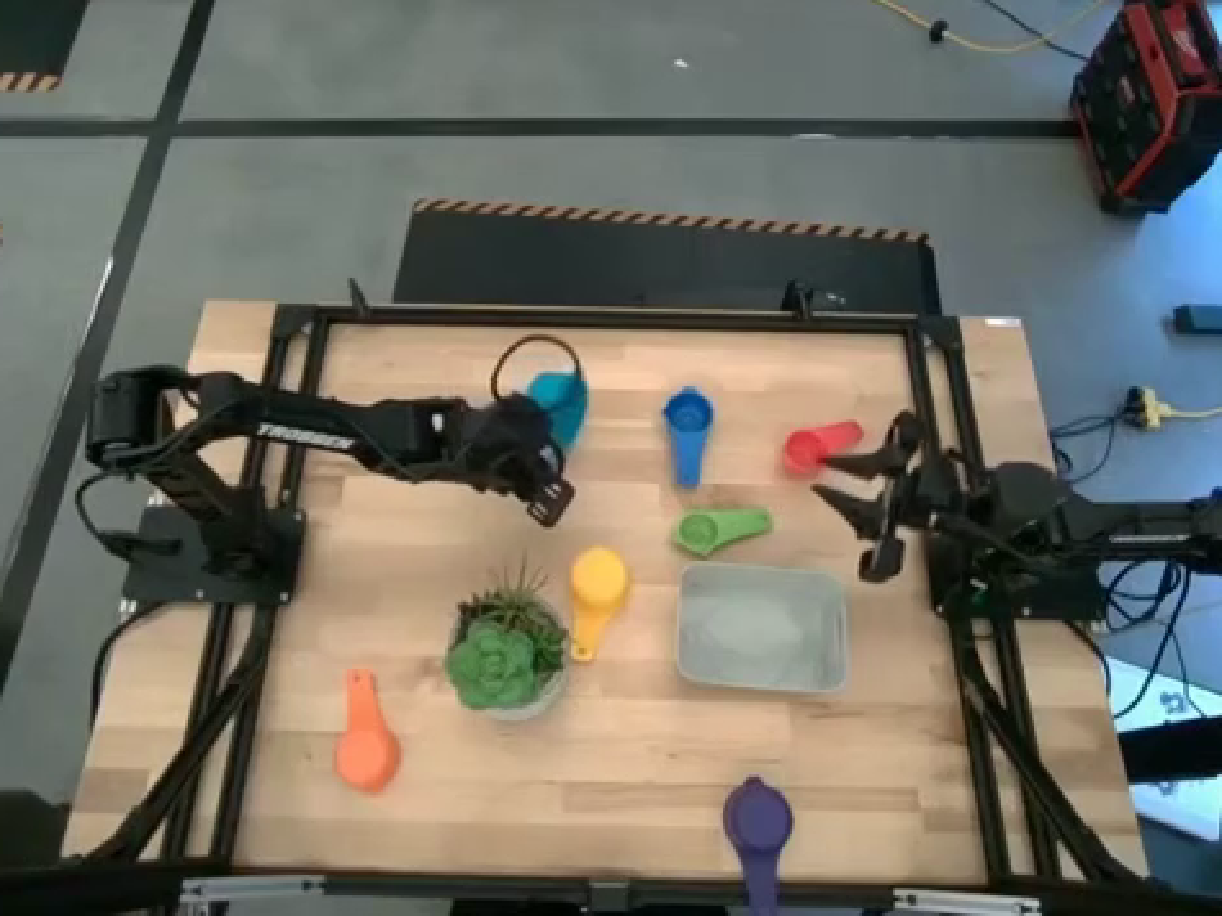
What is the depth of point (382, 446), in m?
0.79
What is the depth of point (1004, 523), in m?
0.81
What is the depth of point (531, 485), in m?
0.94
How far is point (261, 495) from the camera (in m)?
0.95
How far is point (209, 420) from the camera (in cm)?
68.6
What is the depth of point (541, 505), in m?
0.92
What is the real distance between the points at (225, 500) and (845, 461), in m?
0.67
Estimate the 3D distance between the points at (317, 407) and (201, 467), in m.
0.16
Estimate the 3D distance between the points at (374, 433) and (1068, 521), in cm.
71.8
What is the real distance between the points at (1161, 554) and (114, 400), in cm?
108.1
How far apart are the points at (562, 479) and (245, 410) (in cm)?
34.8
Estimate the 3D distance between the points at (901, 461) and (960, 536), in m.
0.10
